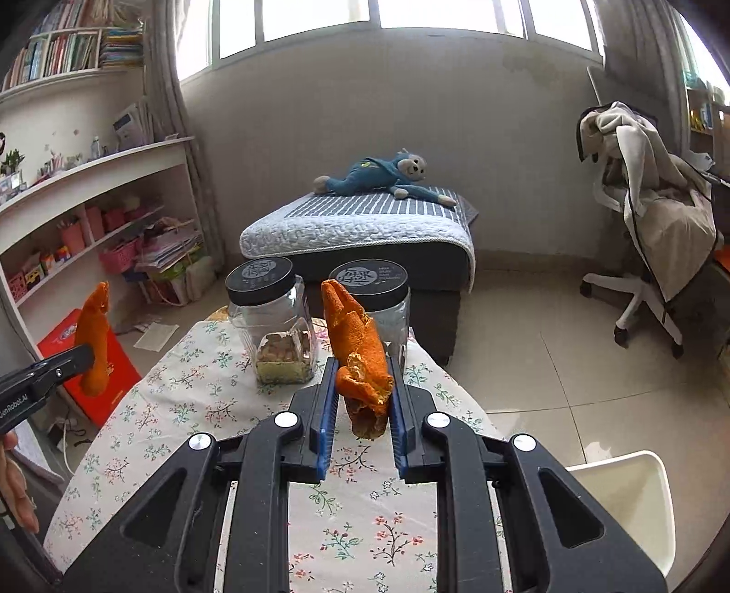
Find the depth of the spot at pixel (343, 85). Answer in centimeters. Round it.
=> roughly 89 centimeters
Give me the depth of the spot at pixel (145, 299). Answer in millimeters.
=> roughly 1196 millimeters
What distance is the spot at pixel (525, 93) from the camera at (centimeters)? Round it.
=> roughly 77 centimeters
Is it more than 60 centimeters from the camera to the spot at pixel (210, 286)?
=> yes
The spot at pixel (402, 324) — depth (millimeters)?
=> roughly 324 millimeters
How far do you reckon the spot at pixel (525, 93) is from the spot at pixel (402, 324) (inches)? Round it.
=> roughly 44 inches
